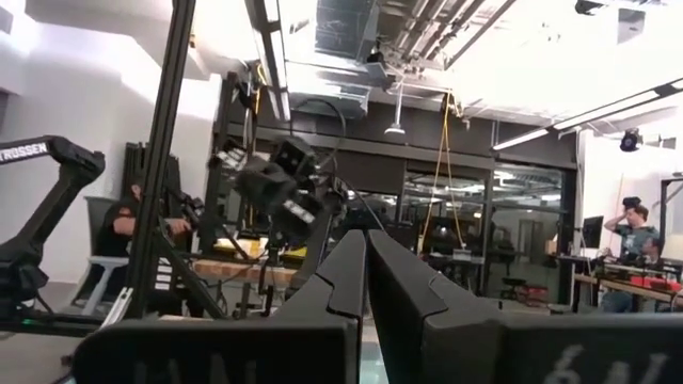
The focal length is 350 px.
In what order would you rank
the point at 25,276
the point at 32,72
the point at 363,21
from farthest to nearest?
1. the point at 32,72
2. the point at 363,21
3. the point at 25,276

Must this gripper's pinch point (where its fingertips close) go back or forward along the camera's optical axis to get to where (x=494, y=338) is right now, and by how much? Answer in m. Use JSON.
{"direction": "back", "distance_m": 0.073}

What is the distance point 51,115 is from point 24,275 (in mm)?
3509

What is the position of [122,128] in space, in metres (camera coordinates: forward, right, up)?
(3.570, -2.255, 0.658)

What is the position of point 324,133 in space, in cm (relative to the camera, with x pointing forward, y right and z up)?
(462.1, -19.8, 77.2)

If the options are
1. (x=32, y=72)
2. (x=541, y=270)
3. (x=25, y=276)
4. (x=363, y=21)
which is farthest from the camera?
(x=541, y=270)

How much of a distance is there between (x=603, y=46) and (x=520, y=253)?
8.677 feet

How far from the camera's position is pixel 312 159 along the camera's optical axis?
52.5 cm

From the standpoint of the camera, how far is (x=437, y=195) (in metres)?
4.71

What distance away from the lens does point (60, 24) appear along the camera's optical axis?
3.35 meters

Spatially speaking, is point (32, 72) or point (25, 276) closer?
point (25, 276)

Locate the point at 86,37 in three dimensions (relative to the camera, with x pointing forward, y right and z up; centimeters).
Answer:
(343.5, -252.9, 154.2)

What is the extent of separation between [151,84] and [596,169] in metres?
5.48

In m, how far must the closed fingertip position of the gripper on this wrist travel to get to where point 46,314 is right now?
0.97

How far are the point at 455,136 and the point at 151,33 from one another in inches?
151.16

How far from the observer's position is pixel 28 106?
10.816ft

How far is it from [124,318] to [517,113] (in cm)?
482.2

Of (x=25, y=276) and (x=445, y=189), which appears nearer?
(x=25, y=276)

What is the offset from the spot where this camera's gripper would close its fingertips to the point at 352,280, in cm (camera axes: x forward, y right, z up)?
(-3.7, -0.8, 0.0)

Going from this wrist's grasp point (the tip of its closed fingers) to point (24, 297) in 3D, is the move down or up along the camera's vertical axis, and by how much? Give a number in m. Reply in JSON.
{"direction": "down", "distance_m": 0.205}

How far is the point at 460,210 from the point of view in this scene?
468.8 centimetres

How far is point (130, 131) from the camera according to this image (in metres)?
3.65

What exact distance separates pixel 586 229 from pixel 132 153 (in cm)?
470.5

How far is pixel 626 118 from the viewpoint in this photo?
4403 millimetres

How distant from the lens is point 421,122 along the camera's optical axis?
480.4 centimetres

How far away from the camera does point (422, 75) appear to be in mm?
3795

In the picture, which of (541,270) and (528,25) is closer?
(528,25)
